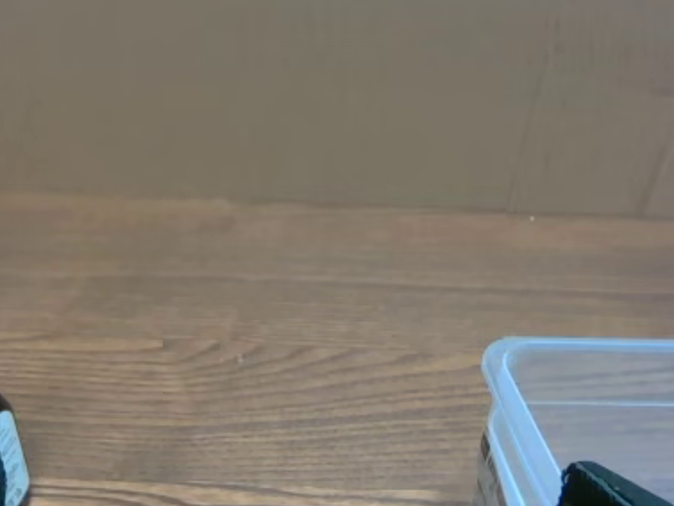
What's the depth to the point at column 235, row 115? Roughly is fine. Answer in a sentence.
The distance between the lens and the point at column 235, row 115 is 57 centimetres.
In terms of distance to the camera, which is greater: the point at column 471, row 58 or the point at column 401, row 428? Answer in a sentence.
Ranking the point at column 471, row 58 and the point at column 401, row 428 by depth, the farther comes out as the point at column 471, row 58.
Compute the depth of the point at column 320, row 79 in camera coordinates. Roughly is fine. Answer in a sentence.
The camera sees the point at column 320, row 79 at a depth of 56 centimetres.
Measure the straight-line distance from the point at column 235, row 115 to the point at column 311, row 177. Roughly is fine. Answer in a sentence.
A straight line from the point at column 235, row 115 to the point at column 311, row 177 would be 10 centimetres long.
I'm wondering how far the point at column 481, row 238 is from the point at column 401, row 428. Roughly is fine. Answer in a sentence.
The distance from the point at column 401, row 428 to the point at column 481, row 238 is 28 centimetres.
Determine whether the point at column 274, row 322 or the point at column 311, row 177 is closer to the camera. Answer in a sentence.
Out of the point at column 274, row 322 and the point at column 311, row 177, closest to the camera is the point at column 274, row 322.
